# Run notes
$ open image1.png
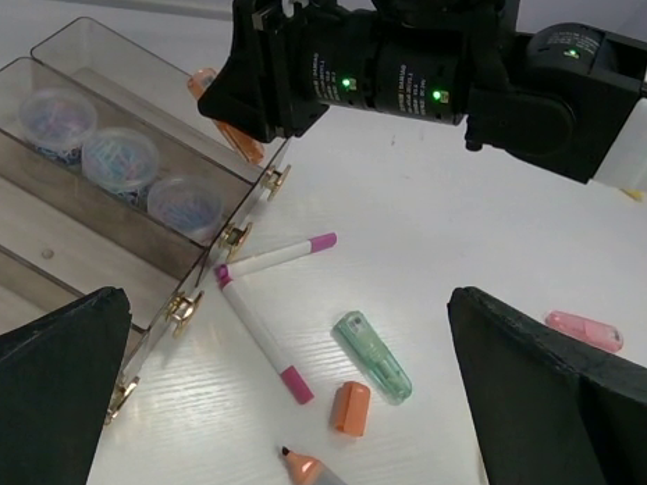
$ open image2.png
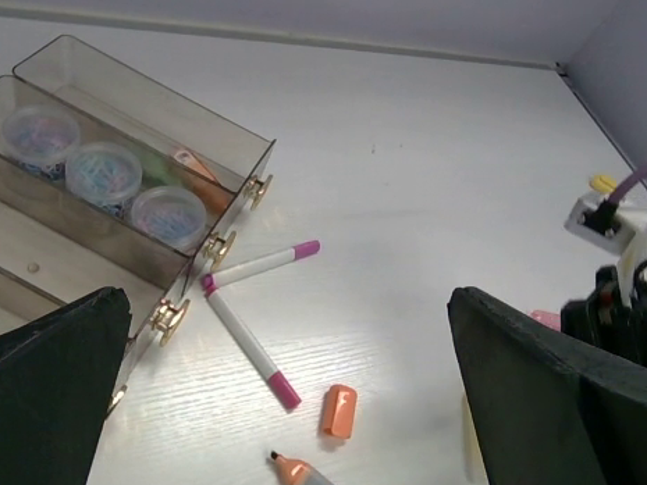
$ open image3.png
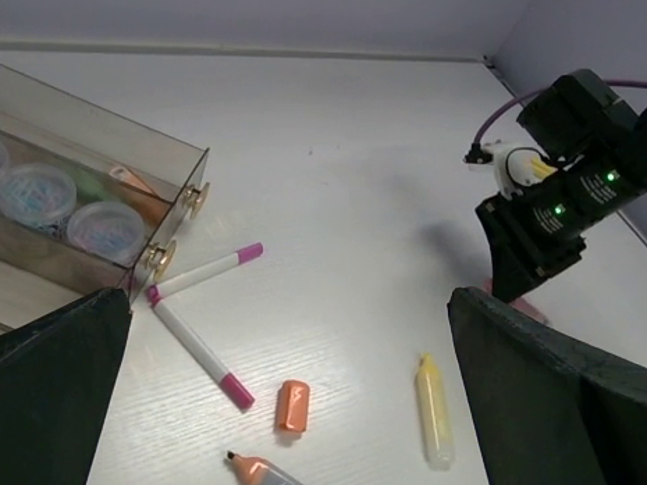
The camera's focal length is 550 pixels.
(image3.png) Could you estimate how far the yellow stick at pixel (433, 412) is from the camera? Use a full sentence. The distance between the lens and the yellow stick at pixel (433, 412) is 0.485 metres.
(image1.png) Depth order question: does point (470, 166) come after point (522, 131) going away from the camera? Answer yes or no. yes
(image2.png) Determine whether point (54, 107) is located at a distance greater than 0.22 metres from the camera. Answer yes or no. yes
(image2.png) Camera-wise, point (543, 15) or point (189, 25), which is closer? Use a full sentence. Between point (543, 15) and point (189, 25), the lens is nearest to point (189, 25).
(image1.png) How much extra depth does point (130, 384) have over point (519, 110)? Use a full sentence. Seen from the camera, point (130, 384) lies further off than point (519, 110) by about 0.074 metres.
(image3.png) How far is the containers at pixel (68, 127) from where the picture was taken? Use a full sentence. The distance between the lens and the containers at pixel (68, 127) is 0.529 metres.
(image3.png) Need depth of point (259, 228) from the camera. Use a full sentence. Point (259, 228) is at a depth of 0.560 metres.
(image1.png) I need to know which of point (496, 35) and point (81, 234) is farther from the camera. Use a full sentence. Of the pair point (496, 35) and point (81, 234), the one farther out is point (81, 234).
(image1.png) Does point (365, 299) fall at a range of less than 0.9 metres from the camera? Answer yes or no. yes
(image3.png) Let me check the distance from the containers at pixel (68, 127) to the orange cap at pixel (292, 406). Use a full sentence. Going straight from the containers at pixel (68, 127) to the orange cap at pixel (292, 406) covers 0.348 metres.
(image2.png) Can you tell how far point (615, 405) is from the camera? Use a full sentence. The camera is separated from point (615, 405) by 0.072 metres.
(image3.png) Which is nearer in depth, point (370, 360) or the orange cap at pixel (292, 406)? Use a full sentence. Of point (370, 360) and the orange cap at pixel (292, 406), the lower depth value goes to the orange cap at pixel (292, 406).
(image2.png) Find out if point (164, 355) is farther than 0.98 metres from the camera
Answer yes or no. no
